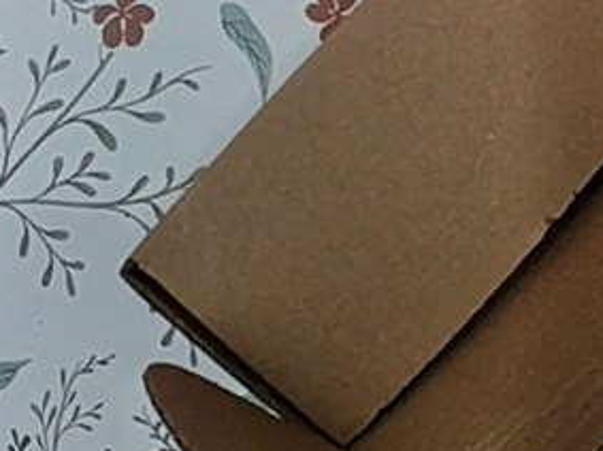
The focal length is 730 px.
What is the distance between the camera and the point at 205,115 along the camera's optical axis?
21.0 centimetres

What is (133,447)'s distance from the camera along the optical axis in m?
0.215

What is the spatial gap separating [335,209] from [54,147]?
122mm

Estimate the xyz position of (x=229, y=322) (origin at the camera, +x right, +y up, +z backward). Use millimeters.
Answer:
(-12, -16, -116)

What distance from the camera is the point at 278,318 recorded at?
0.116m

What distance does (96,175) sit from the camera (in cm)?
20.9

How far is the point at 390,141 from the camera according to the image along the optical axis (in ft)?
0.382

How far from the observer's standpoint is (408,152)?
4.57 inches

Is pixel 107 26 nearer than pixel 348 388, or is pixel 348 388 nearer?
pixel 348 388

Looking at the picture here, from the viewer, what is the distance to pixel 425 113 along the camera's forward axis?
0.116m

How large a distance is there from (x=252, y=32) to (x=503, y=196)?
11.8cm

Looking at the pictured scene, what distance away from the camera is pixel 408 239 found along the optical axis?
4.55 inches

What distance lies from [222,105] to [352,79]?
0.326ft

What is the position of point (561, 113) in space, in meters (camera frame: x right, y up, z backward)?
(0.043, 0.018, -0.115)

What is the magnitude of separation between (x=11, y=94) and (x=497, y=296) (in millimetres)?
158

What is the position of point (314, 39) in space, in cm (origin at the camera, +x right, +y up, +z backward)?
(0.4, 5.5, -21.1)

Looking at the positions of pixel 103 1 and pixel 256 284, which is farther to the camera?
pixel 103 1

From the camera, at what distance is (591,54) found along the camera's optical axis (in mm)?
115

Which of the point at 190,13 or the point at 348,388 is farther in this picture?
the point at 190,13

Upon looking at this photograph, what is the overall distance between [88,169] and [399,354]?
128 mm

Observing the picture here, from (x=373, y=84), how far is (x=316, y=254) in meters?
0.029
